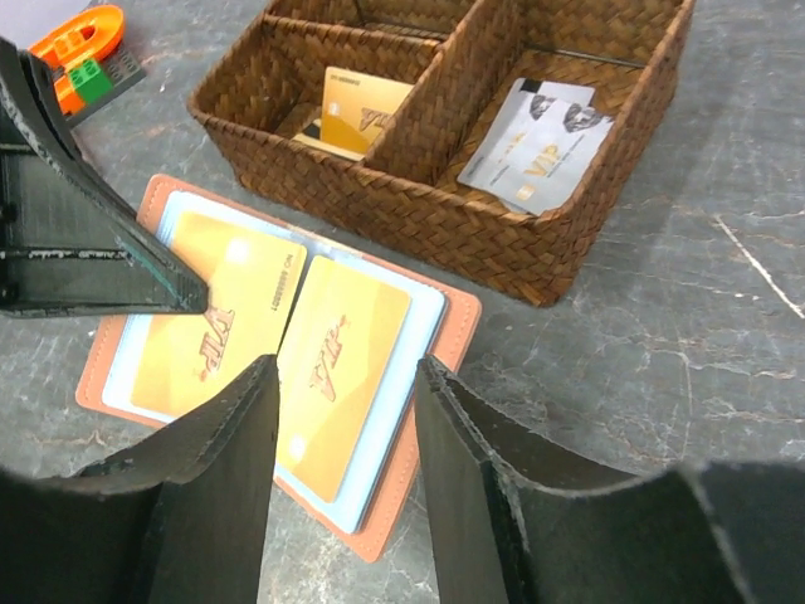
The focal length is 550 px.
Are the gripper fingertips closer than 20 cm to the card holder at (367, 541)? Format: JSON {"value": true}
